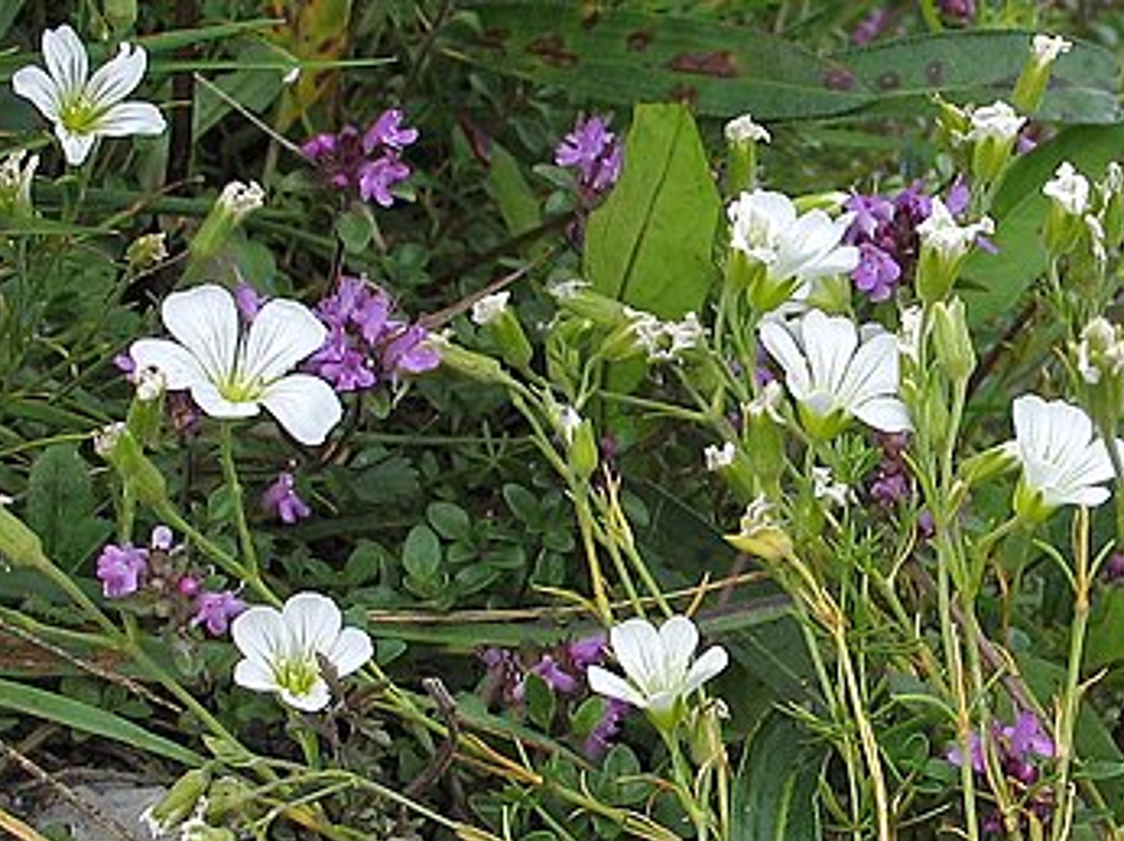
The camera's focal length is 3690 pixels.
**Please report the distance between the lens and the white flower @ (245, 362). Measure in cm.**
41.4 cm.

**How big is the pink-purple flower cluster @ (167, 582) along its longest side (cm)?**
1.7 cm.

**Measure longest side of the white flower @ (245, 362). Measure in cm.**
2.2 cm.

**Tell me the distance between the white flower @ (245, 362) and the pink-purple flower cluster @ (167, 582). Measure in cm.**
2.7 cm.

